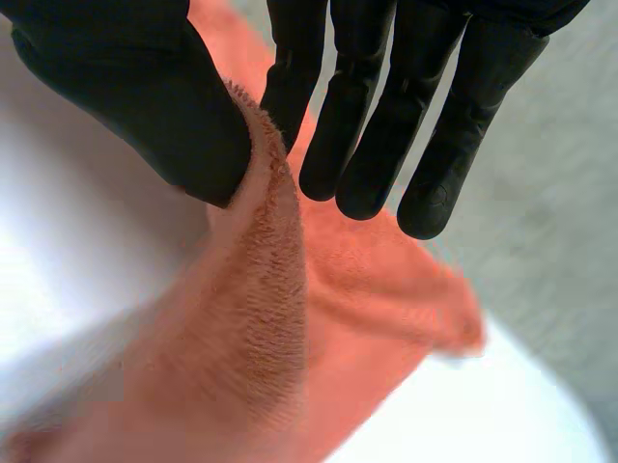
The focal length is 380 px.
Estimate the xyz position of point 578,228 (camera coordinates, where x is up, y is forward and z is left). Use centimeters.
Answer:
(0.0, 53.5, -38.8)

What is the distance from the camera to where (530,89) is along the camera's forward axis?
53.0 cm

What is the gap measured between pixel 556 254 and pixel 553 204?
0.074m

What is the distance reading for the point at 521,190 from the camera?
55.5 cm

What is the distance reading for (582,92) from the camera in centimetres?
50.8

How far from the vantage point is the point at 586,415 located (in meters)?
0.567

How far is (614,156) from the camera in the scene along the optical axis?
505 mm

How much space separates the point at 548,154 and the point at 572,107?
67 millimetres

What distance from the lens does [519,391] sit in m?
0.532

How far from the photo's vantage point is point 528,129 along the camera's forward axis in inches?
21.24

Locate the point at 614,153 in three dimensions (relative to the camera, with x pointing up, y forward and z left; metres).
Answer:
(0.100, 0.505, -0.414)

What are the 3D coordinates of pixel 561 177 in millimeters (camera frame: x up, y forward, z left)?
(71, 533, -362)

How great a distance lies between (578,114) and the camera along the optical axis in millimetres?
513

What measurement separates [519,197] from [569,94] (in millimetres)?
151

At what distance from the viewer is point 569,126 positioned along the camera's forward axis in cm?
52.0
